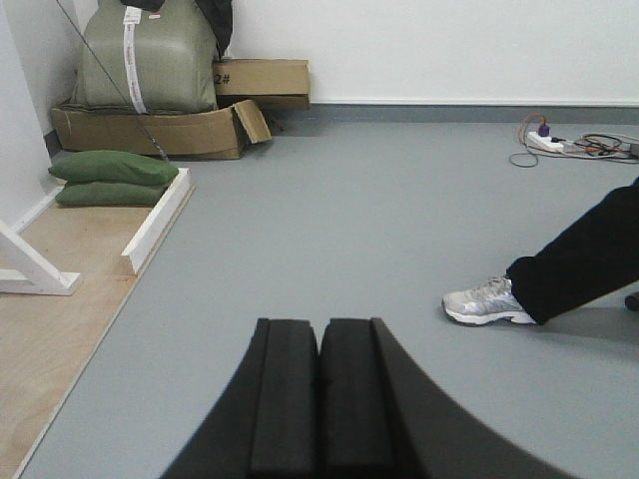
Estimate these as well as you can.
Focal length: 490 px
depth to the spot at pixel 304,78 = 2.49 m
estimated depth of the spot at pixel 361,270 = 1.65 m
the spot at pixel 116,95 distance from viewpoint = 2.23 m
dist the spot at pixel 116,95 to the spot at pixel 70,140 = 0.42 m
